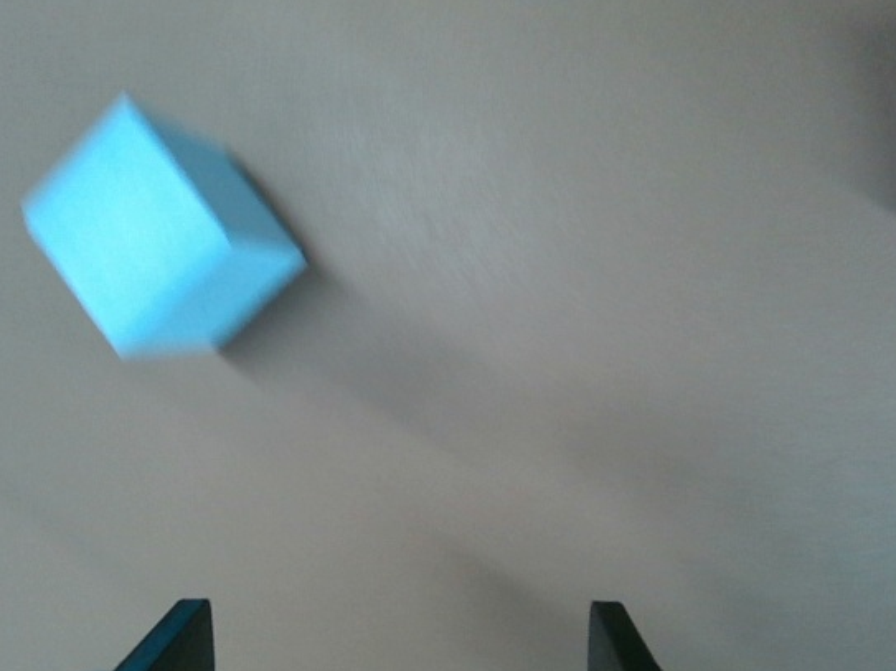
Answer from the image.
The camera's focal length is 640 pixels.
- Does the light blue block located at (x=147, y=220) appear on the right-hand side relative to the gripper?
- no
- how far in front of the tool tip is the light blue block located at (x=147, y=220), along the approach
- 6.2 centimeters
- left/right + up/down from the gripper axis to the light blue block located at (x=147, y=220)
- 8.9 centimeters left; 11.7 centimeters up
